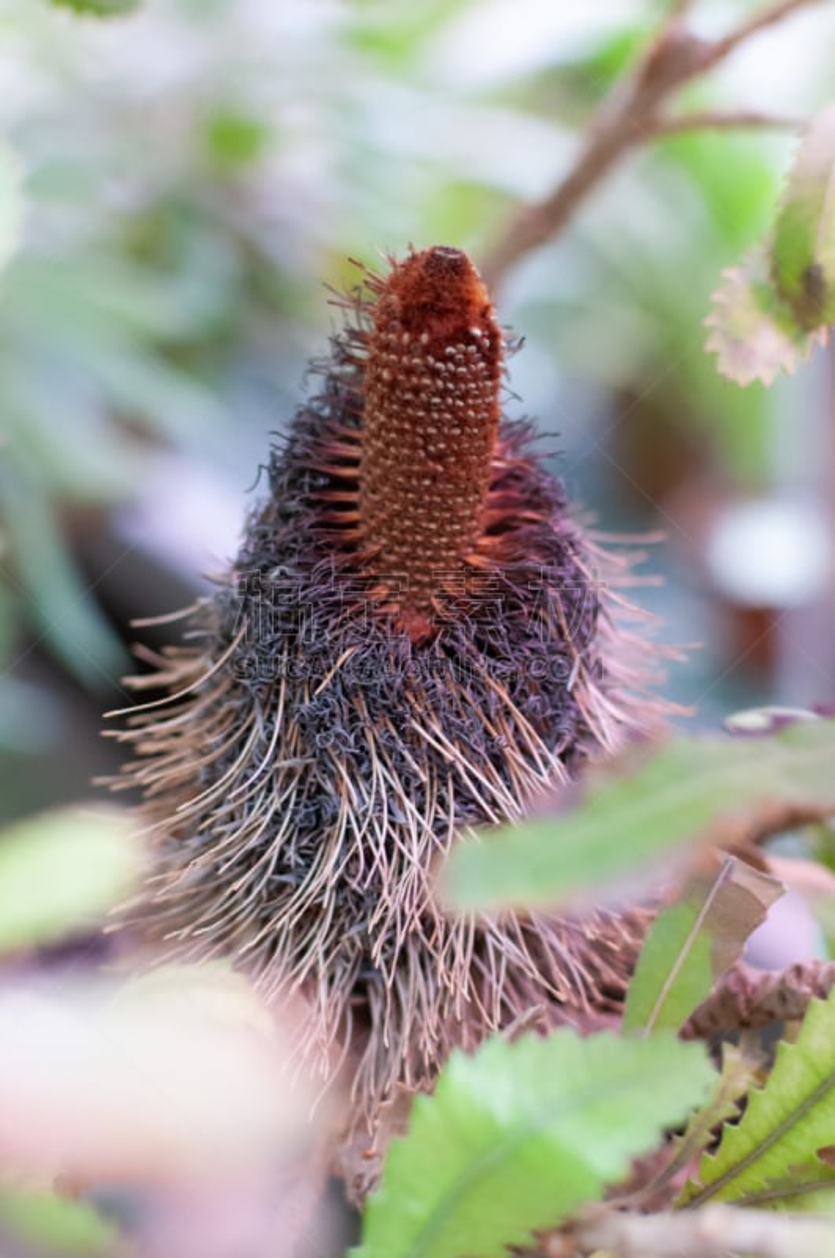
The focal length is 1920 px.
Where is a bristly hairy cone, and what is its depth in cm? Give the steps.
Position in the image: (387, 705)
Edges: (356, 1184), (434, 249)
Span in the image = √((434 − 356)² + (1184 − 249)²) = 938 px
True span ≈ 13.5 cm
Distance from the camera = focal length × true span / span in the image = 1920 × 13.5 / 938 = 27.6 cm
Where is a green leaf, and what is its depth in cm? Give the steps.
Position in the image: (697, 944)
Edges: (629, 1030), (755, 870)
Span in the image = √((755 − 629)² + (1030 − 870)²) = 204 px
True span ≈ 2.7 cm
Distance from the camera = focal length × true span / span in the image = 1920 × 2.7 / 204 = 25.4 cm
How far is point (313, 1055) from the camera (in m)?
0.276
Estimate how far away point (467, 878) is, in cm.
18.7
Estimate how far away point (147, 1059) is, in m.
0.227
